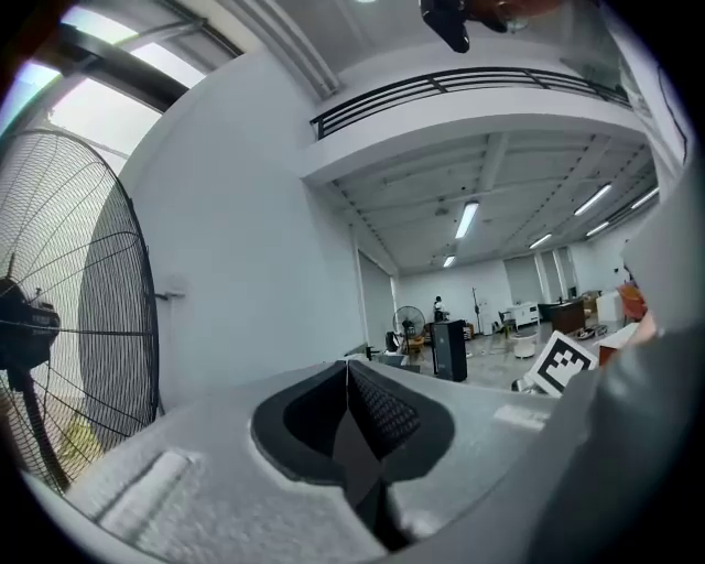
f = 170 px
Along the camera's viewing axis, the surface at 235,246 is 0.77 metres out.
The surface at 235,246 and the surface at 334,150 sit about 1.25 metres from each other.
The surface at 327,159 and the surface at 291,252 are 0.95 metres apart.
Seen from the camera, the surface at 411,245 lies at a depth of 3.76 metres.
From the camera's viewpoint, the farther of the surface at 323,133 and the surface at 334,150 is the surface at 323,133.
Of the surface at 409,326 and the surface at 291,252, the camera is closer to the surface at 291,252.
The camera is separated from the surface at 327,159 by 1.32 metres.
